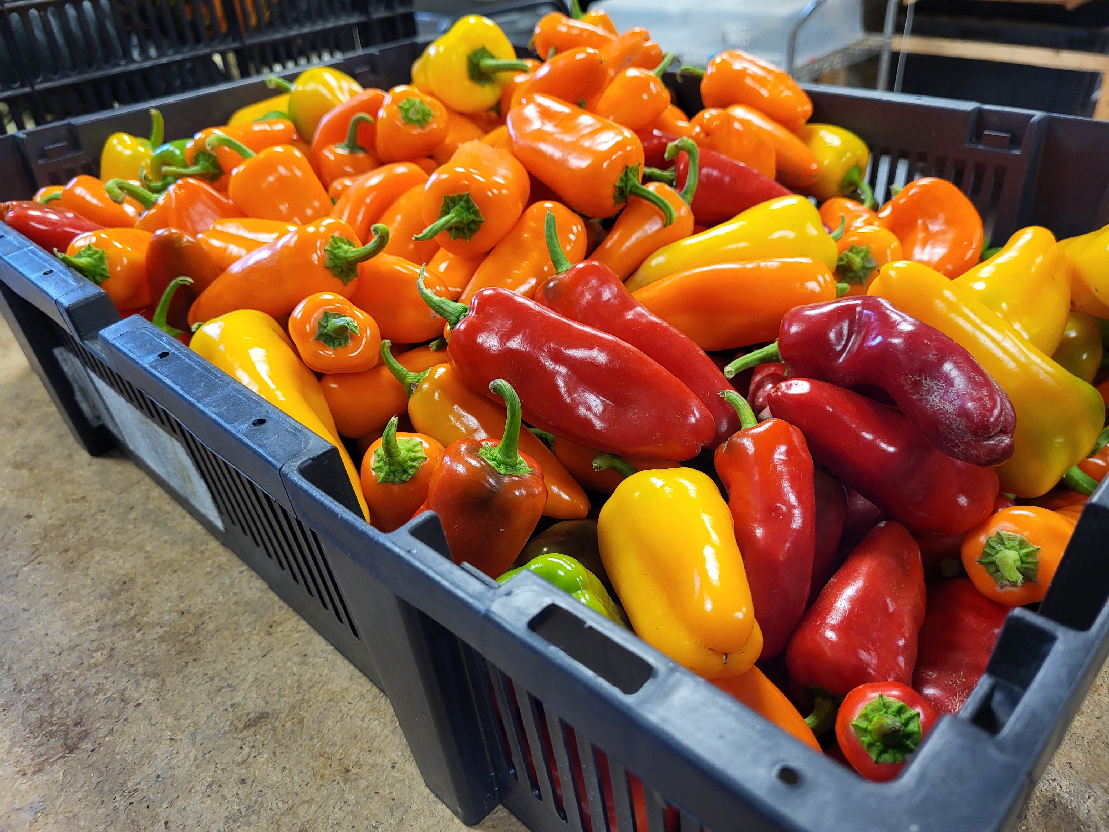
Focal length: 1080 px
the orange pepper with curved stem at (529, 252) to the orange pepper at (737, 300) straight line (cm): 7.8
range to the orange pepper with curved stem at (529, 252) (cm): 39.2
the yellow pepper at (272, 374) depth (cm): 35.5
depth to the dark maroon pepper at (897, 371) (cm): 30.9
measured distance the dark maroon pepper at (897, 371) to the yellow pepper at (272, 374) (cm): 19.7
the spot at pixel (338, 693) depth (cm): 35.2
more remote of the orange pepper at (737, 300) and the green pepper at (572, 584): orange pepper
